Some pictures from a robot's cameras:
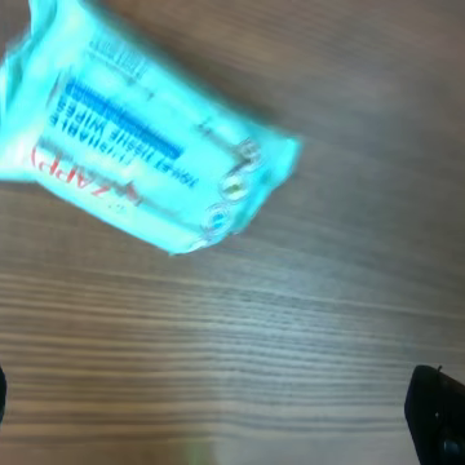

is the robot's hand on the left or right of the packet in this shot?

Right.

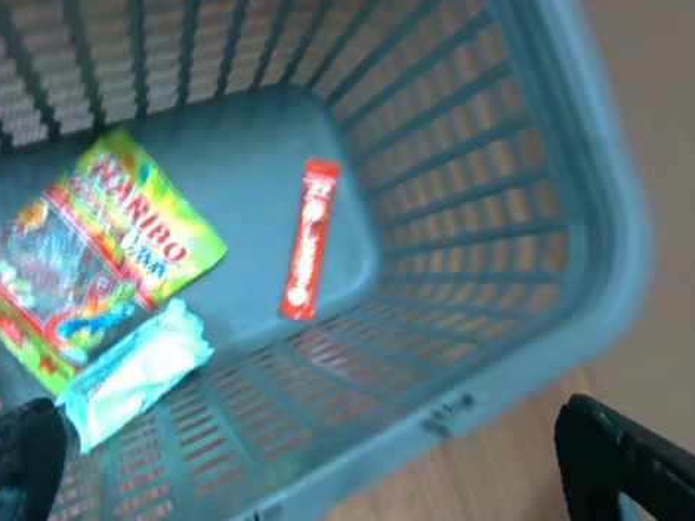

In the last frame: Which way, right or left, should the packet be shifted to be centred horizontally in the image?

Right.

